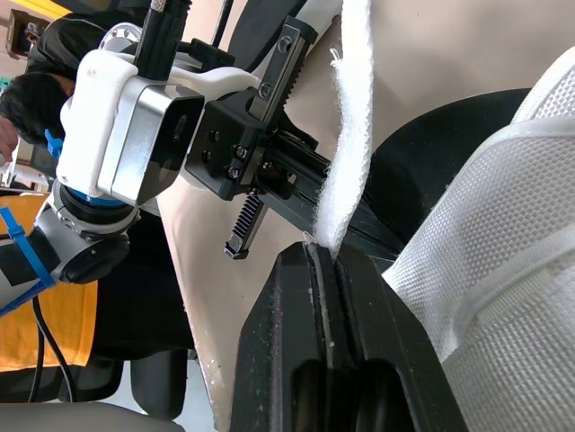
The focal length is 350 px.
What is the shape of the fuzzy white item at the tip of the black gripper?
A long, narrow strip

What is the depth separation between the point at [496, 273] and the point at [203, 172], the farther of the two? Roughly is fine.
0.07 meters

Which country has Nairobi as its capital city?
Kenya

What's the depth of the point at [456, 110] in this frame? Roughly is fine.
0.14 meters

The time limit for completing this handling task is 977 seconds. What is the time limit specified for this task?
977 seconds

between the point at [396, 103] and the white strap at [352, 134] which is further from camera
the point at [396, 103]

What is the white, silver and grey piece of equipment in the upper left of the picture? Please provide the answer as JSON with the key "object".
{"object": "robotic arm"}

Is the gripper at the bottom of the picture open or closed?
The gripper is closed.

